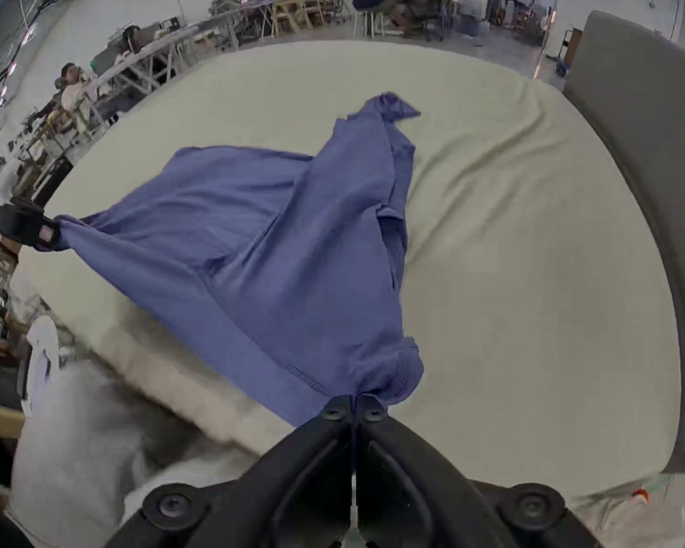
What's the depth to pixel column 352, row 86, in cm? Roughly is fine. about 57 cm
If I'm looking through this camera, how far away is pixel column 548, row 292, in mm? about 292 mm
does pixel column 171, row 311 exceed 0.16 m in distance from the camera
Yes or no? yes
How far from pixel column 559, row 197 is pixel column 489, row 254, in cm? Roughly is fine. about 24 cm
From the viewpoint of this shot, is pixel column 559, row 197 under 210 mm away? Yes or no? no
